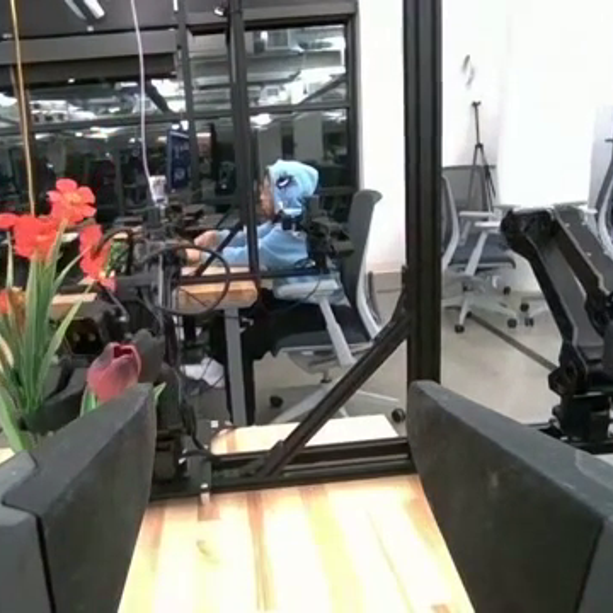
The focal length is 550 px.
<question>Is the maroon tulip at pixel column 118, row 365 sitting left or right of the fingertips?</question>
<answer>left</answer>
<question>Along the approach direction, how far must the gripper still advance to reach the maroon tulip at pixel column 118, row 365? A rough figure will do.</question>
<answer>265mm</answer>
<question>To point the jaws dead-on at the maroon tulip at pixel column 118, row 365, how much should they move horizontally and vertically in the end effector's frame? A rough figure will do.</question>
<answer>97mm to the left, then 117mm down</answer>
